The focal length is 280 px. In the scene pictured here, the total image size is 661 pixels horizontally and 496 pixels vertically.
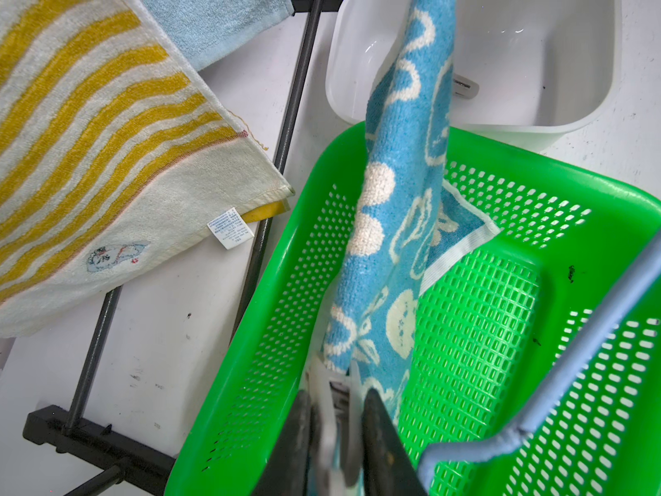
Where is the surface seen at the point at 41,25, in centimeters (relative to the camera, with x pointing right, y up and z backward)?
(-13.0, 9.4, -12.6)

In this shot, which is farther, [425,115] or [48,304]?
[48,304]

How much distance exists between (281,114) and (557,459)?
0.41 metres

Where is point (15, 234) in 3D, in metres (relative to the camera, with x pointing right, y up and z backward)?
(-0.204, 0.009, -0.185)

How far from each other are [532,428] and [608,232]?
0.653 ft

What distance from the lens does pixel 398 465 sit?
0.210 feet

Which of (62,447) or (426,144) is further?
(62,447)

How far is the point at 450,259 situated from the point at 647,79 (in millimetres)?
257

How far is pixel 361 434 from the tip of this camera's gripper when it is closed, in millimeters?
21

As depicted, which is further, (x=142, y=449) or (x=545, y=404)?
(x=142, y=449)

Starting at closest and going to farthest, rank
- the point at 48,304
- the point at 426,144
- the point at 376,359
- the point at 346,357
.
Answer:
the point at 346,357 → the point at 426,144 → the point at 376,359 → the point at 48,304

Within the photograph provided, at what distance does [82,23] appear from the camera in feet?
0.43

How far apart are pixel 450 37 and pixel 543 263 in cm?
23.1

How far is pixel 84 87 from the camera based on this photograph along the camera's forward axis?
0.15 metres

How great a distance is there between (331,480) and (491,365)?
24.5 cm

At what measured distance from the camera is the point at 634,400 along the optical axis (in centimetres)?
16.8

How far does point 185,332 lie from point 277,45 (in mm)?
370

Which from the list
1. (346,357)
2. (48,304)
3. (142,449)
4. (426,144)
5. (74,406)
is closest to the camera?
(346,357)

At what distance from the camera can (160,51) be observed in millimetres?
146

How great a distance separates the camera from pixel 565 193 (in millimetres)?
189

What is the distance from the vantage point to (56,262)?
0.738 ft

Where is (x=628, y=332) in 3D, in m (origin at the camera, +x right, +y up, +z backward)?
(0.203, -0.054, -0.185)

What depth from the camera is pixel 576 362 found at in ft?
0.21

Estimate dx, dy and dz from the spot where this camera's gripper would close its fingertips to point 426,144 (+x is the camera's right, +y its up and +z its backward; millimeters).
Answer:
(42, 93, -29)

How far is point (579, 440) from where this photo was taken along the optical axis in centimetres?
19.0

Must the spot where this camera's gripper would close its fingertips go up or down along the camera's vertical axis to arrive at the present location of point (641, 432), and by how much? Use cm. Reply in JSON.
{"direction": "down", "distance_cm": 5.1}

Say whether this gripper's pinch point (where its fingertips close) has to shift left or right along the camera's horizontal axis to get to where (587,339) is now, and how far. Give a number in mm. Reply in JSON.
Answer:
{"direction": "right", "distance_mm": 56}
